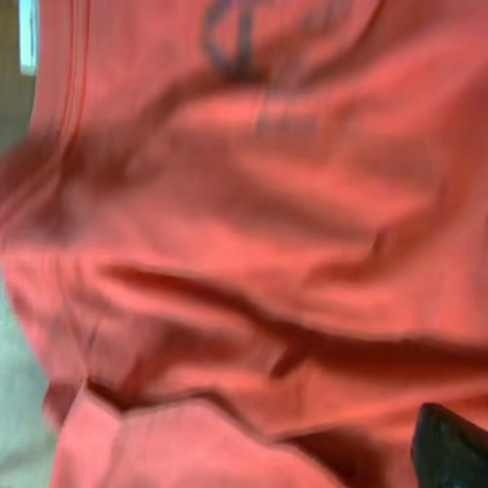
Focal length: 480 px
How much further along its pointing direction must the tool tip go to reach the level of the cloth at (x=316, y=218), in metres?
0.117 metres

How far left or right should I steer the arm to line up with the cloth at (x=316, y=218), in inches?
1.8 inches to the right

